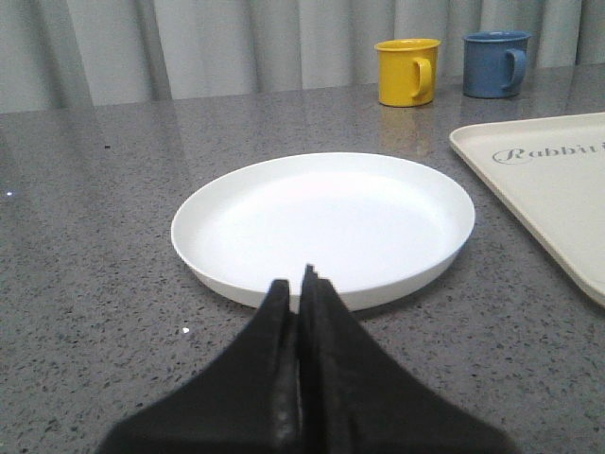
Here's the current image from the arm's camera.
- width (the blue mug located at (495, 63)): 2.9 inches
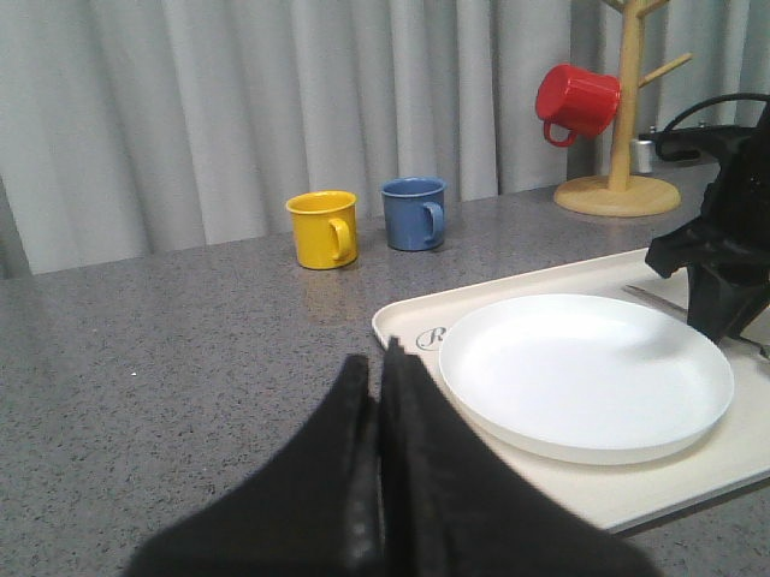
- width (the red mug): 3.8 inches
